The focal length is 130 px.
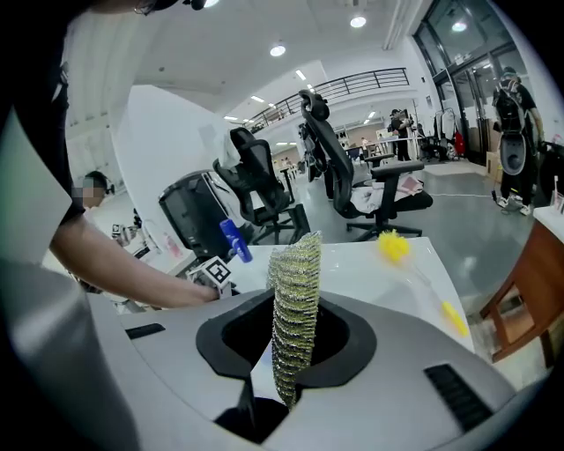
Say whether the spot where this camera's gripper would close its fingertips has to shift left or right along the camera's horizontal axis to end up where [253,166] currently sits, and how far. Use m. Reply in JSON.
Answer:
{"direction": "left", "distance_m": 0.283}

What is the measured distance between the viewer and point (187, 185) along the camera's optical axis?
1.092 m

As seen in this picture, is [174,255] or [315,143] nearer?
[174,255]

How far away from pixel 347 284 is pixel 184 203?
4.838 feet

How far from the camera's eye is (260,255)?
20.04 inches

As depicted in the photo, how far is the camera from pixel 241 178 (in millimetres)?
1097

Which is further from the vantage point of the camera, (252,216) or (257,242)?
(257,242)

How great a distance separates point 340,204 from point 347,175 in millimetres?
186

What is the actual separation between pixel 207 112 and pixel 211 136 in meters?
1.408

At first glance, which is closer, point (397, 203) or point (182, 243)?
point (397, 203)

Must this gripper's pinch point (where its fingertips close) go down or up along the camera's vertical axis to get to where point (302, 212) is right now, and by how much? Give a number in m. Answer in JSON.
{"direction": "up", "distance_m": 0.085}

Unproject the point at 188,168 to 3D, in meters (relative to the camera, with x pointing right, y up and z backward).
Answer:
(-1.475, 0.833, -1.609)

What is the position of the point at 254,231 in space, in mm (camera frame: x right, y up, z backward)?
(-500, -92, -1931)

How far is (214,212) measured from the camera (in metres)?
1.350

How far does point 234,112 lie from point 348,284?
747.8 cm

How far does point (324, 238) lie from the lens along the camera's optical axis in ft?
4.337

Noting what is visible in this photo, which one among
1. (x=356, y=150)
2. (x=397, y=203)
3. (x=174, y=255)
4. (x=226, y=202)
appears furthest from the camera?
(x=356, y=150)

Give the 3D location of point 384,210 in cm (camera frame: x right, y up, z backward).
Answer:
(48.1, 7.5, -57.8)

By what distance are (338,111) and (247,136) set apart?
527.6 cm

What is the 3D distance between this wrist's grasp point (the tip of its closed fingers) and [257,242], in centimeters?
162.4

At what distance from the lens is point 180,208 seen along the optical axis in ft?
3.773

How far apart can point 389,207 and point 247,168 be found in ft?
3.438

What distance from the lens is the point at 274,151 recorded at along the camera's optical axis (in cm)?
541.9

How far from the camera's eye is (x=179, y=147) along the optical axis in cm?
150.6

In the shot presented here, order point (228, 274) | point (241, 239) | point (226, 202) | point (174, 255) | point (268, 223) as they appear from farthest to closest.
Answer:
point (226, 202), point (268, 223), point (174, 255), point (241, 239), point (228, 274)

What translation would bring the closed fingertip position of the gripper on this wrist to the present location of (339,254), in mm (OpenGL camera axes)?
(161, -34, -272)

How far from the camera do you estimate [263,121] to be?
17.023 ft
